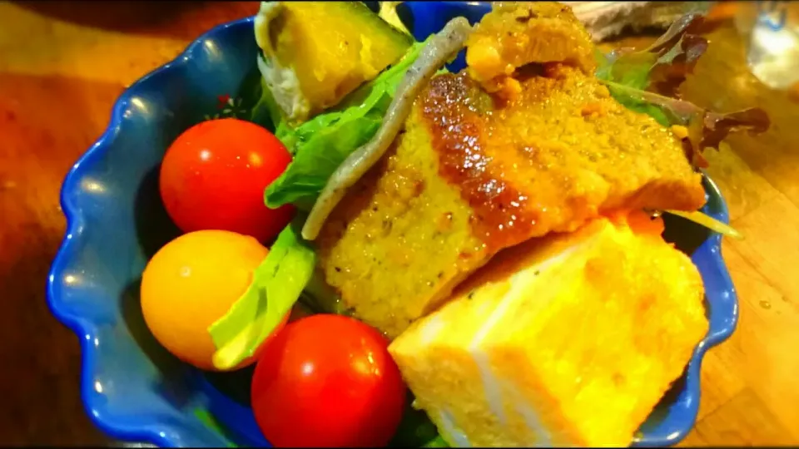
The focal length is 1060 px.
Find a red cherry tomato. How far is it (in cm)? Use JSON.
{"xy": [225, 178], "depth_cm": 20.5}
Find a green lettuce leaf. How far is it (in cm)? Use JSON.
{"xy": [334, 137], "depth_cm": 20.0}
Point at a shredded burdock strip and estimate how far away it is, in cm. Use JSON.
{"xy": [390, 120], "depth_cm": 19.4}
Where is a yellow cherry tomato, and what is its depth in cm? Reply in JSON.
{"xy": [196, 288], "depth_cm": 18.8}
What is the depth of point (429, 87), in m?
0.195
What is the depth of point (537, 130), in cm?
18.9
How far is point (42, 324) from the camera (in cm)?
19.8
